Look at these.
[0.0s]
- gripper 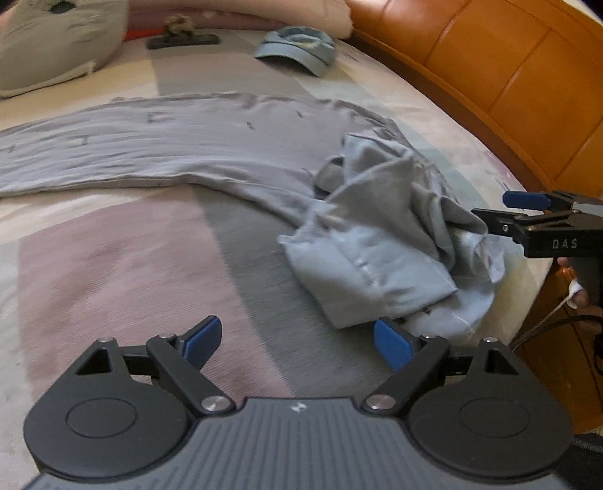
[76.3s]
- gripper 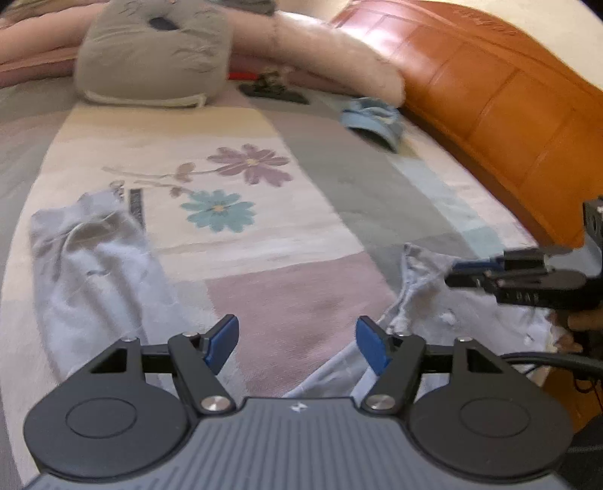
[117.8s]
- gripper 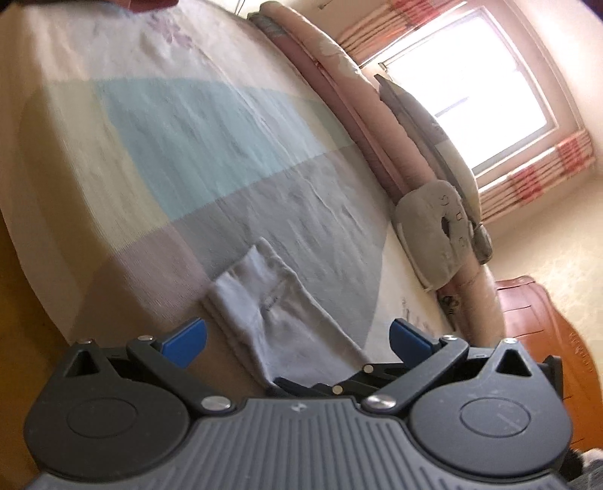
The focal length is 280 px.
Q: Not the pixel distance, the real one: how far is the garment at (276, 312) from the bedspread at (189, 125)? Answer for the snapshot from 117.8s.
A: 21.3 centimetres.
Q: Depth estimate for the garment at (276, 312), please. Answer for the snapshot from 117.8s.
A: 23.1 centimetres.
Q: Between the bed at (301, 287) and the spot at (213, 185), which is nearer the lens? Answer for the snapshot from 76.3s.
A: The bed at (301, 287).
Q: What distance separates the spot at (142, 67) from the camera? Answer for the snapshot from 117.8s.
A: 23.4 centimetres.
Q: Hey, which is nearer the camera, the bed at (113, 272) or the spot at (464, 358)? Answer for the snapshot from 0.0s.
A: The spot at (464, 358).
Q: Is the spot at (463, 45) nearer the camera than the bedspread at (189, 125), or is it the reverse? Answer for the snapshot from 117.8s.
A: The bedspread at (189, 125).
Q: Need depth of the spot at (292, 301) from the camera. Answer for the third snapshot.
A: 25.3 centimetres.
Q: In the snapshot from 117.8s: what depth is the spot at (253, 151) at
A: 34.3 centimetres.
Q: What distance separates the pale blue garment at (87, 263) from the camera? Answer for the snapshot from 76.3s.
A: 17.0 centimetres.
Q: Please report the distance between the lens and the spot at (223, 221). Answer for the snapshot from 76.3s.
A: 25.9 centimetres.
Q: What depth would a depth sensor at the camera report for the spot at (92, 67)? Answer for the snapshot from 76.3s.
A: 29.1 centimetres.
